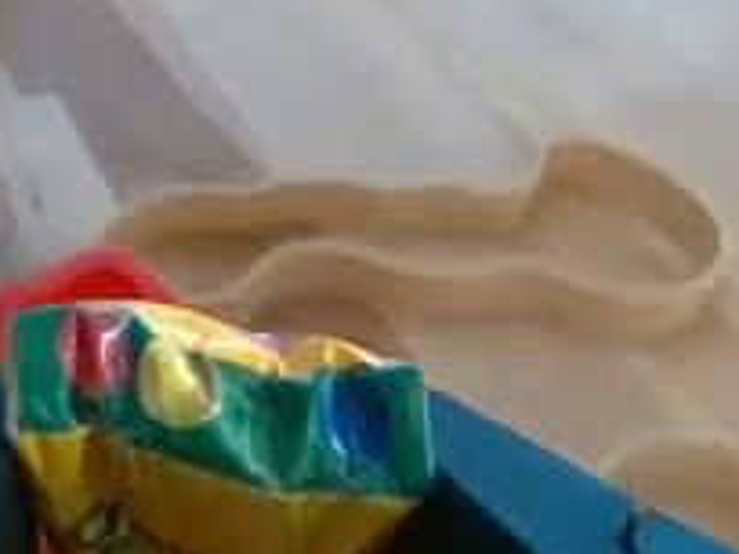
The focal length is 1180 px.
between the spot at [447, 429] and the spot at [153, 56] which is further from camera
the spot at [153, 56]
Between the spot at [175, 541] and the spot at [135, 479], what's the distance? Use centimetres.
0.6 centimeters
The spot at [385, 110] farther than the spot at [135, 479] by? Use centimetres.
24.9 centimeters
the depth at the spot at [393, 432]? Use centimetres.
9.0 centimeters
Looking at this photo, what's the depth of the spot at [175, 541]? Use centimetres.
9.0 centimeters
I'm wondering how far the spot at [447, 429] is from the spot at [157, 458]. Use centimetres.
2.2 centimeters
